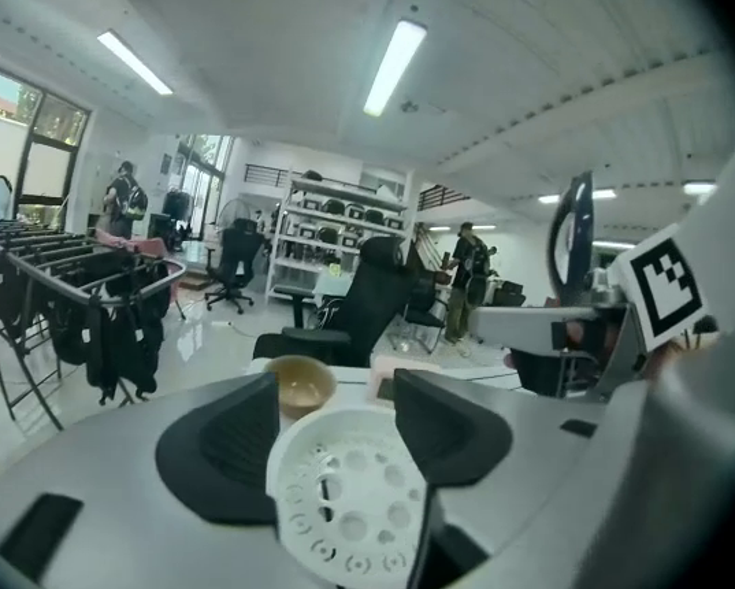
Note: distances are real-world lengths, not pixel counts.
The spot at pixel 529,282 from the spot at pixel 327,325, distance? 4.91 meters
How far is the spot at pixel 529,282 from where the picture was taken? 4.45 meters
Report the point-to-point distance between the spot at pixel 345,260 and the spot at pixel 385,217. 0.98 meters
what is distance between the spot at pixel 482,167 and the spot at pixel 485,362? 3.13 meters
